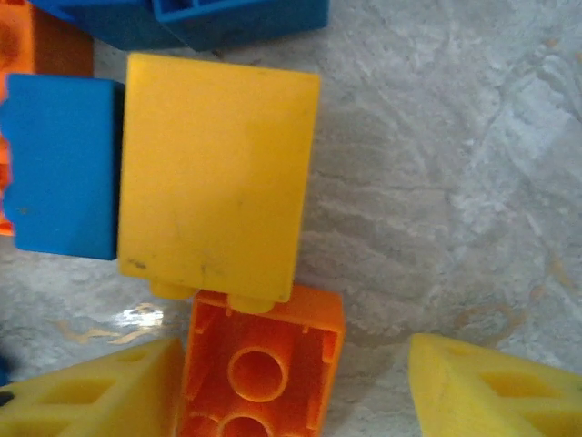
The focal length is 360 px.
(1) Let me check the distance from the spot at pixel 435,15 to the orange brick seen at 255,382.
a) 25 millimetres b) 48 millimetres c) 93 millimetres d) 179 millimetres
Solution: c
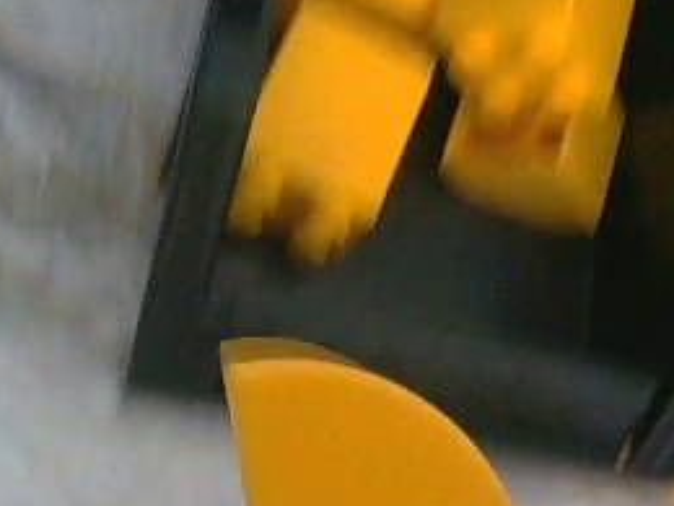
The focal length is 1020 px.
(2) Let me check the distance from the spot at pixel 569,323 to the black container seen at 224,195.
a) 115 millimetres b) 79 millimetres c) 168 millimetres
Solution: a
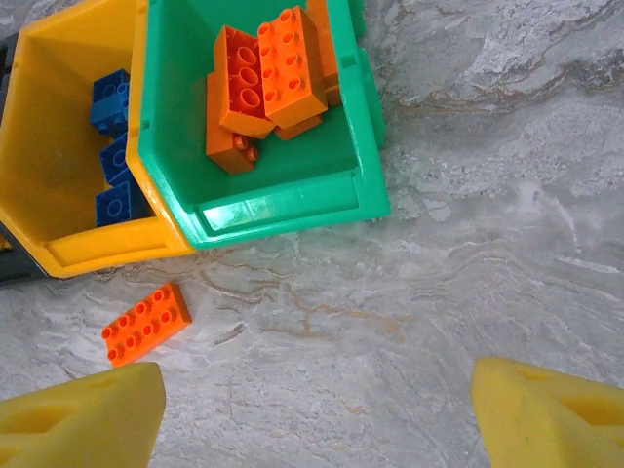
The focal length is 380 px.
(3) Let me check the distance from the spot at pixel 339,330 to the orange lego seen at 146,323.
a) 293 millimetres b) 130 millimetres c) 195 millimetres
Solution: b
